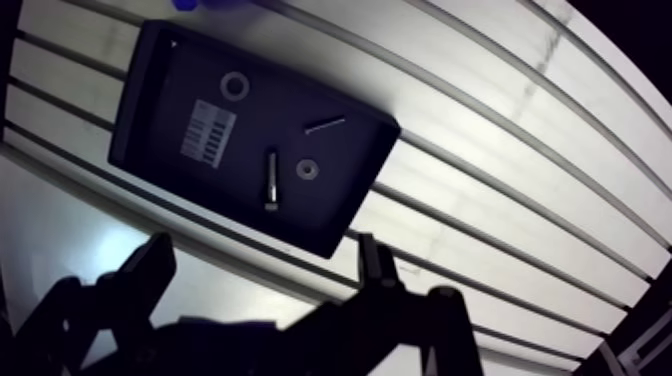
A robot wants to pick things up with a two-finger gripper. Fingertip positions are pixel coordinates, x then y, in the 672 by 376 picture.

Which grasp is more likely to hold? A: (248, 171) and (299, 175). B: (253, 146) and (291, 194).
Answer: A

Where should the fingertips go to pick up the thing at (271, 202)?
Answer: [[249, 183], [295, 182]]

